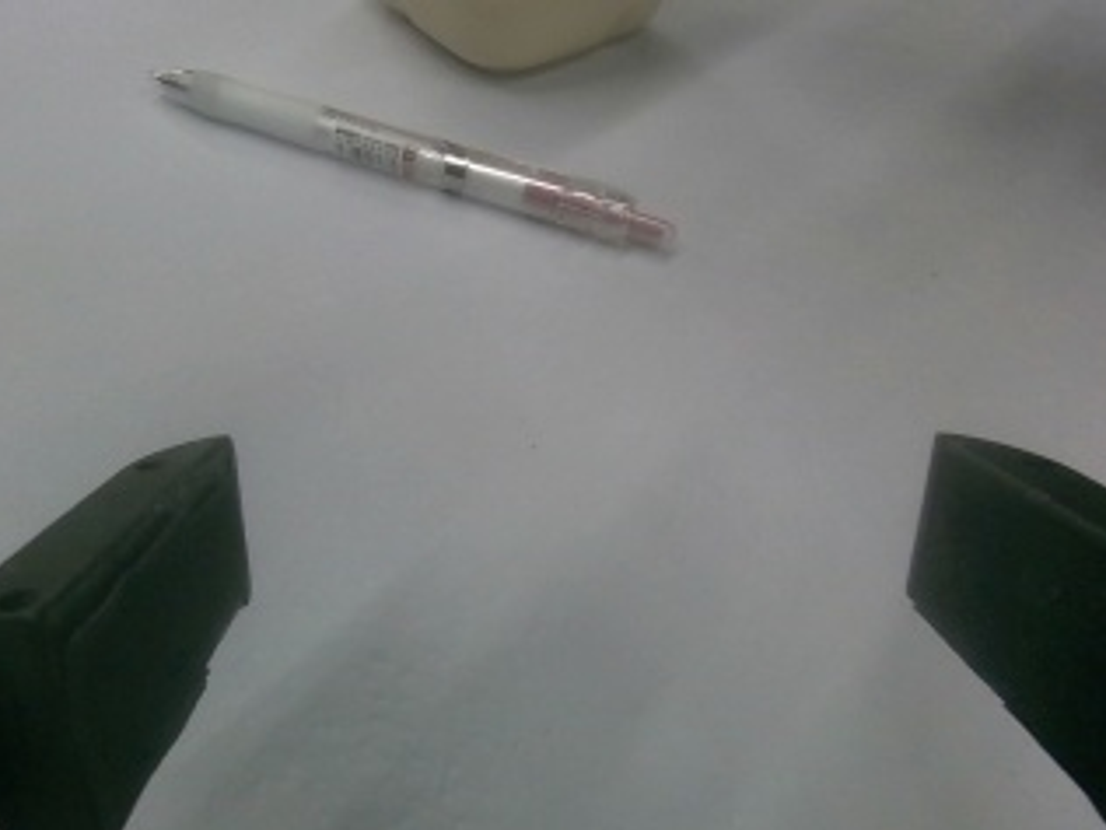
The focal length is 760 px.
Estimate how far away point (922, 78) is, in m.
0.25
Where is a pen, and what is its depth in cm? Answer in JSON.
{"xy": [411, 159], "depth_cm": 19.4}
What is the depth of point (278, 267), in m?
0.18
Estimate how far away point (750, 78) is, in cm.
24.4
